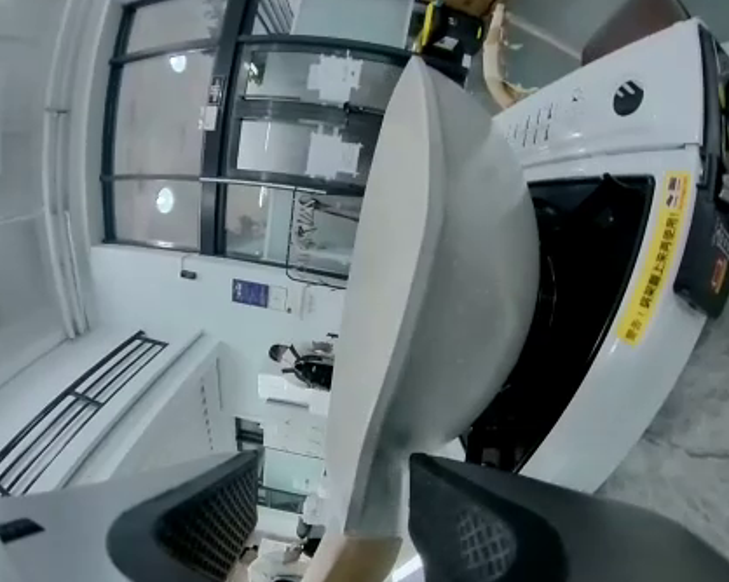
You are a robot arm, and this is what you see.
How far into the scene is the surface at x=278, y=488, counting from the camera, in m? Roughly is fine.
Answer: That's 4.26 meters.
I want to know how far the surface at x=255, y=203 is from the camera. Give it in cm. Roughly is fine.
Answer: 271 centimeters or so.
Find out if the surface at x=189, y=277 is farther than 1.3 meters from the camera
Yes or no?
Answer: Yes
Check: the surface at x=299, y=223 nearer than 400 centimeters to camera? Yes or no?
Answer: Yes
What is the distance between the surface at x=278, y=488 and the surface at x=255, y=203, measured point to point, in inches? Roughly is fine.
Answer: Roughly 208 inches in a straight line.
